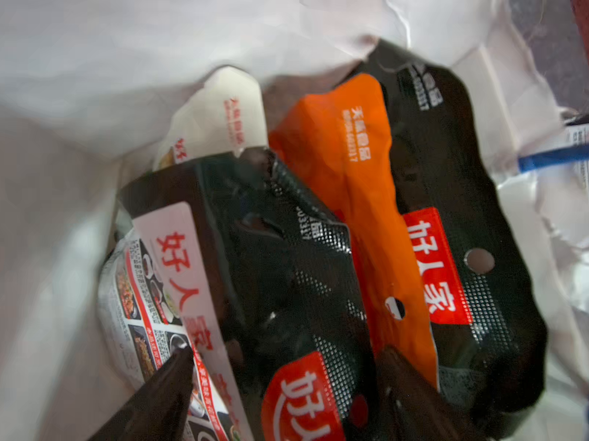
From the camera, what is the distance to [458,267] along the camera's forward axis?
0.101 metres

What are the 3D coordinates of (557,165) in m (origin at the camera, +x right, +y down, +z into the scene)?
(0.081, -0.016, 0.080)

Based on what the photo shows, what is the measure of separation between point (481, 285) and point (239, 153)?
0.335 feet

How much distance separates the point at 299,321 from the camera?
8.0 centimetres

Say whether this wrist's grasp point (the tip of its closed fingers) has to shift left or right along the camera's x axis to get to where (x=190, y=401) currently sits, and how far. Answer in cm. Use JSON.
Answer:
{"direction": "left", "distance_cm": 3.6}

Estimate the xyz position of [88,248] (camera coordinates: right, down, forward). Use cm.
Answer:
(-15.6, 2.0, 18.1)

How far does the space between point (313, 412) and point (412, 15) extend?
130mm

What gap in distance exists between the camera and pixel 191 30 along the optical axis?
0.093m

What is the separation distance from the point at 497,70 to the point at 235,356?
0.120m

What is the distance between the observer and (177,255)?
81mm

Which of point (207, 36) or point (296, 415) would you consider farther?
point (207, 36)

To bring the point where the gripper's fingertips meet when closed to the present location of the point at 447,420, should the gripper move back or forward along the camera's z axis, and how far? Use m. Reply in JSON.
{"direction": "back", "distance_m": 0.033}

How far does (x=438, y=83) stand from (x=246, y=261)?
0.305ft

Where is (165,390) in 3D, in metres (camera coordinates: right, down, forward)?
(-0.039, 0.048, 0.073)

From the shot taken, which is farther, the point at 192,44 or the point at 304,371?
the point at 192,44

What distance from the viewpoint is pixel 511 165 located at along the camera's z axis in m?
0.086

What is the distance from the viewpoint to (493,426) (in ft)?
0.330

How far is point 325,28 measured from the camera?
0.342 ft

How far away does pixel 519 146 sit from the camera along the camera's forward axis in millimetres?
84

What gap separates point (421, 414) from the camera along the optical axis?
6.8 centimetres

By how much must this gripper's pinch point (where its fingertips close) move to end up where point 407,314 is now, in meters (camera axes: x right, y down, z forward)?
(0.048, -0.015, 0.004)

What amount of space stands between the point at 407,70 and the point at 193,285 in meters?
0.111

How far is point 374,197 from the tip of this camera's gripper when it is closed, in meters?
0.070
